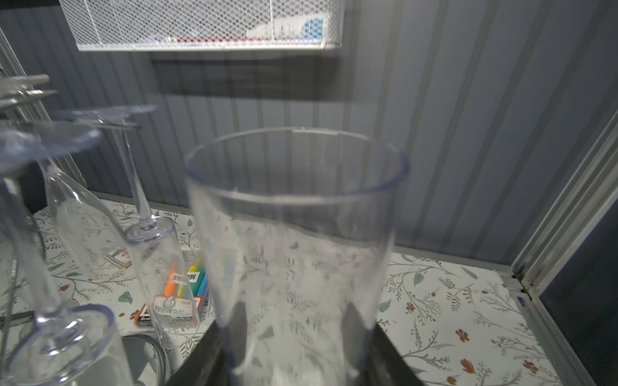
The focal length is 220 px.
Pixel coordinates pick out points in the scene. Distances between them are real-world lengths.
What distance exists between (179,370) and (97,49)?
43.5cm

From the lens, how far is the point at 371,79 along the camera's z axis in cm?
35.7

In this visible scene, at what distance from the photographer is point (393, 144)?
0.402 m

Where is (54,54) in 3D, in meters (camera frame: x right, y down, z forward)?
(-0.588, -0.301, 0.462)

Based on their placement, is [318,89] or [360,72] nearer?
[360,72]

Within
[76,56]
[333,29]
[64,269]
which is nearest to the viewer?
[333,29]

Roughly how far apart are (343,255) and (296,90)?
37.3 centimetres

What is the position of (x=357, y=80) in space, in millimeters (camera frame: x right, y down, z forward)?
(79, -174, 363)

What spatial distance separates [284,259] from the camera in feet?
0.188

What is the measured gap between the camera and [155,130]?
1.663 feet

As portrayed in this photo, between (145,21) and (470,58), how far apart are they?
0.450 m

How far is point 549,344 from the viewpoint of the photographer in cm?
34.3

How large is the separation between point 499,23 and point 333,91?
227 millimetres

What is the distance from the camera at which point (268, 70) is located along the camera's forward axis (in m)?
0.383

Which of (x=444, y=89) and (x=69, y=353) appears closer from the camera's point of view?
(x=69, y=353)

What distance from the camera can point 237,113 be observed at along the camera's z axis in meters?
0.437

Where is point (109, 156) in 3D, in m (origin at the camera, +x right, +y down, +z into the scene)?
(-0.569, -0.097, 0.587)

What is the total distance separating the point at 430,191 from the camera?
43.1 cm

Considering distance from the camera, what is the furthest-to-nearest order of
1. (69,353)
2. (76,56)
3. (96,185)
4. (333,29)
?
(96,185) → (76,56) → (333,29) → (69,353)

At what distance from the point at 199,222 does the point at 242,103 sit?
417 millimetres

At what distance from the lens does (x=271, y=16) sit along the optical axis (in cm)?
25.6

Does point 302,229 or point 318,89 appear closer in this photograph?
point 302,229

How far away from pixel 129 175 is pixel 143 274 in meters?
0.096
